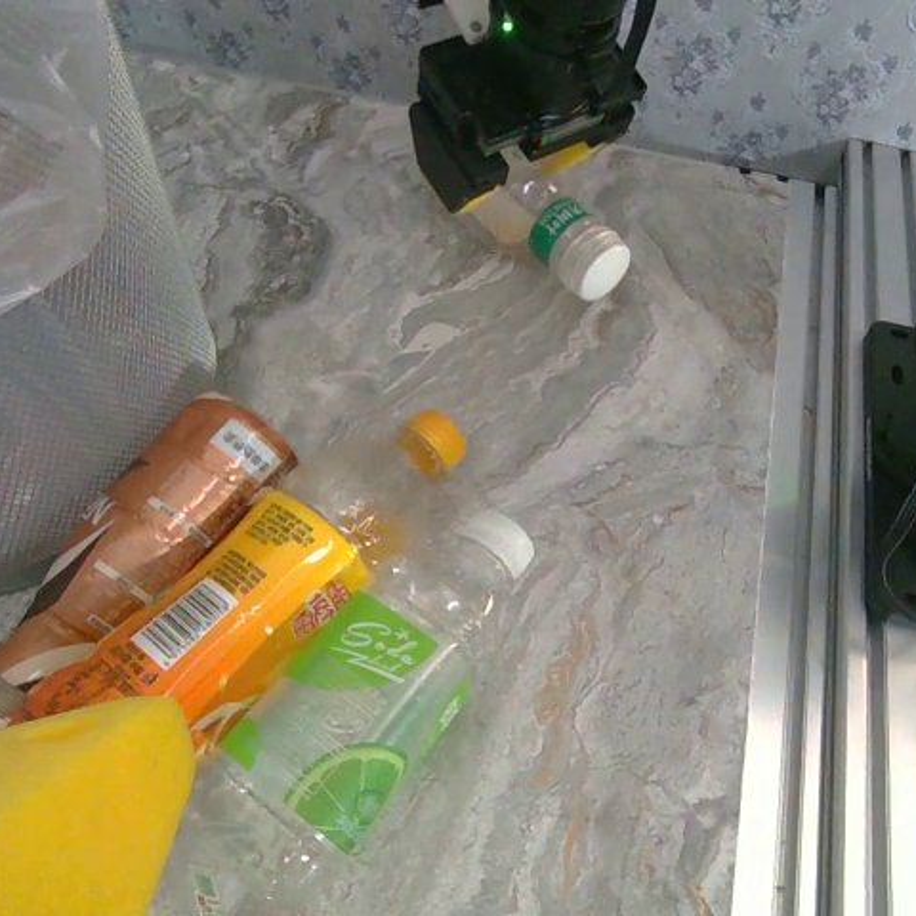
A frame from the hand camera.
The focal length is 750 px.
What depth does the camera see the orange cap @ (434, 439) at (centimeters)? 34.1 cm
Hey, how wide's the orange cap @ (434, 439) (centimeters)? 2.5 cm
